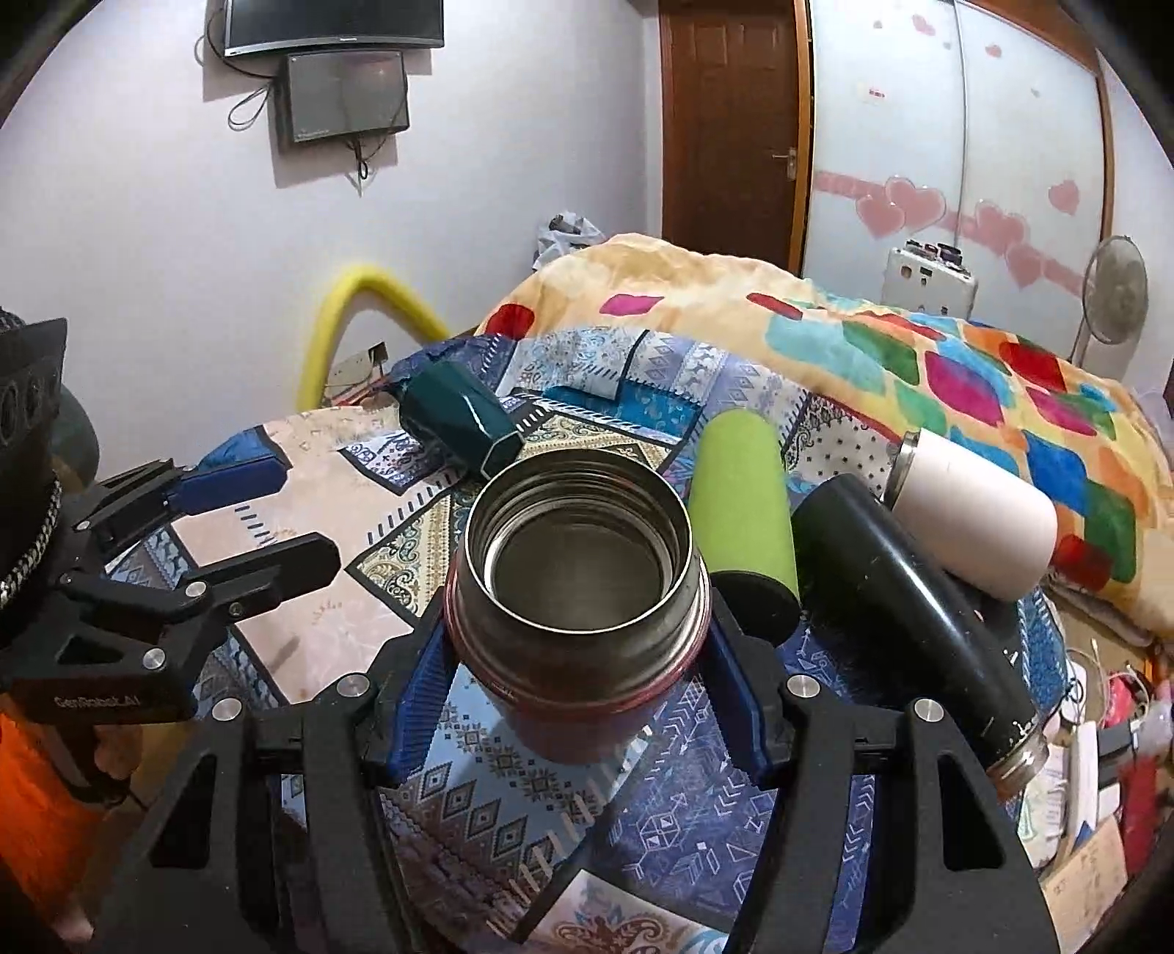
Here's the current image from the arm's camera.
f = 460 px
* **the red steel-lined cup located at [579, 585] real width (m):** 0.060
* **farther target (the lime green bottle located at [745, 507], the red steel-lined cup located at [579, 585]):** lime green bottle
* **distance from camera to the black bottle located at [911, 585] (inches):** 6.8
